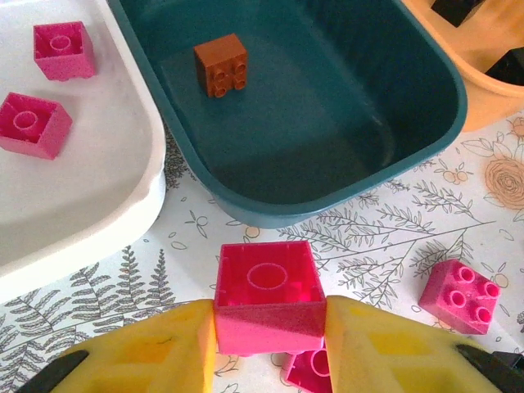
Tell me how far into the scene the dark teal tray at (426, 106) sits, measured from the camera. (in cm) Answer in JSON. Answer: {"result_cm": 20}
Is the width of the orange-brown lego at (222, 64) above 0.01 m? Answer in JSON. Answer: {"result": true}
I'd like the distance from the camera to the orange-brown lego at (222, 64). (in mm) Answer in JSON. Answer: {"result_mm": 212}
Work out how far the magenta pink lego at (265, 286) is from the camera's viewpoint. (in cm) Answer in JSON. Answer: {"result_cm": 9}
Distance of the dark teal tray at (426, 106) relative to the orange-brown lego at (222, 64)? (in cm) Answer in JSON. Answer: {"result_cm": 13}
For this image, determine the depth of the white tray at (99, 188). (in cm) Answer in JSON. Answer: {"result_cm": 20}
